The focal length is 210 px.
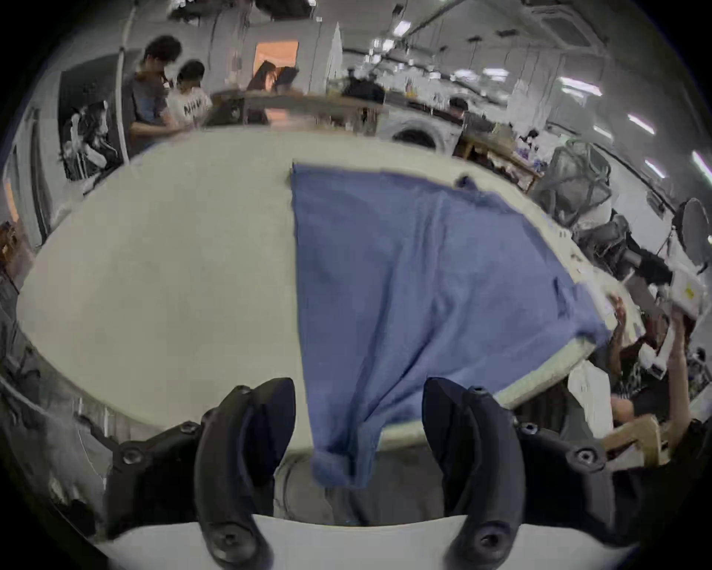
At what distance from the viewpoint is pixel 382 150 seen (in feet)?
1.78

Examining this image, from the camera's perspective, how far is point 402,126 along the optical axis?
1.12 meters

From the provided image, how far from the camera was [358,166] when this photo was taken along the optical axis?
39.1 centimetres

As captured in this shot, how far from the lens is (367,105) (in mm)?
961

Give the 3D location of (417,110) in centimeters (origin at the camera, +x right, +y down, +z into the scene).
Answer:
(39.2, -112.2, 101.0)

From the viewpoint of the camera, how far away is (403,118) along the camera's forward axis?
3.501 feet

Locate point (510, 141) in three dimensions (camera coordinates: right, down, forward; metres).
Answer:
(1.195, -1.121, 1.096)

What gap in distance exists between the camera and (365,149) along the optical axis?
0.51 m

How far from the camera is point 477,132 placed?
1.08 meters

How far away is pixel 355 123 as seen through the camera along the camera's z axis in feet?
3.72

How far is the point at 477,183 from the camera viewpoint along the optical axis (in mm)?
613

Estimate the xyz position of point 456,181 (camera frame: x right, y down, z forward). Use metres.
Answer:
(0.288, -0.300, 0.518)
